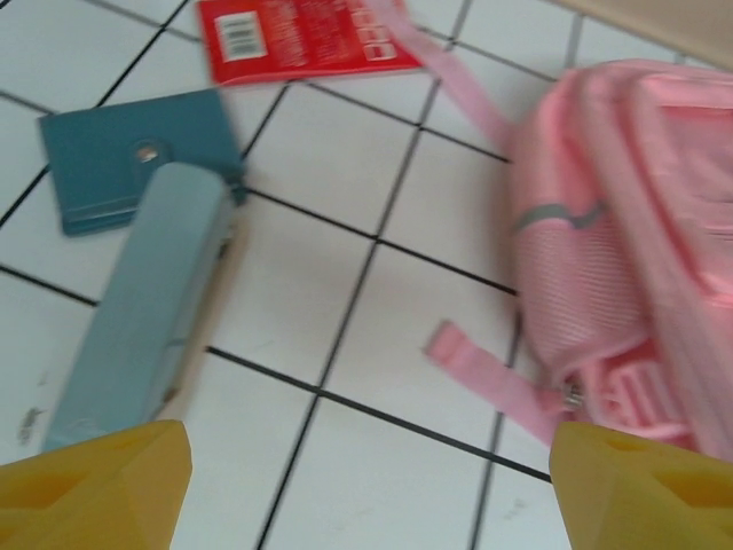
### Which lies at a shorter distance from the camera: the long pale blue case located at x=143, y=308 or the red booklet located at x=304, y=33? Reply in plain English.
The long pale blue case is closer.

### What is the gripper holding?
Nothing

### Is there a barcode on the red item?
Yes, the red item has a barcode on it.

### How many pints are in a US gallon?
There are 8 US pints in a US gallon.

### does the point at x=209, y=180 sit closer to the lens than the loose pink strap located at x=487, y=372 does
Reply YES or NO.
YES

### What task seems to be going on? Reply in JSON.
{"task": "possibly picking up or sorting items on a tiled surface"}

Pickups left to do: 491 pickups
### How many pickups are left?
There are 491 pickups left.

